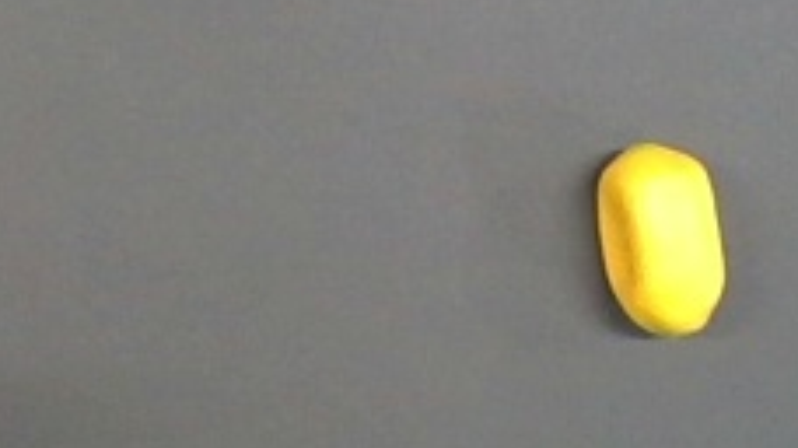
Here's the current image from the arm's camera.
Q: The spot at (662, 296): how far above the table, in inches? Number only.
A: 1.6
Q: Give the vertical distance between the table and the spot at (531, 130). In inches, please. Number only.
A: 0.0
